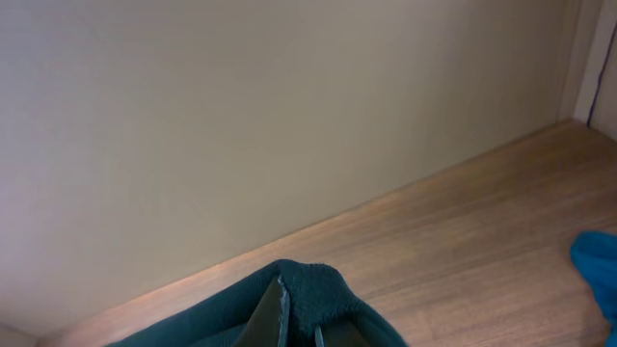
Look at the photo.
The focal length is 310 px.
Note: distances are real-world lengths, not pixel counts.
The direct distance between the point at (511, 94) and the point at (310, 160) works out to 42.9 cm.
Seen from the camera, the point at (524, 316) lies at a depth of 49.0 cm.
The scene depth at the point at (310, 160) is 65.7 cm.
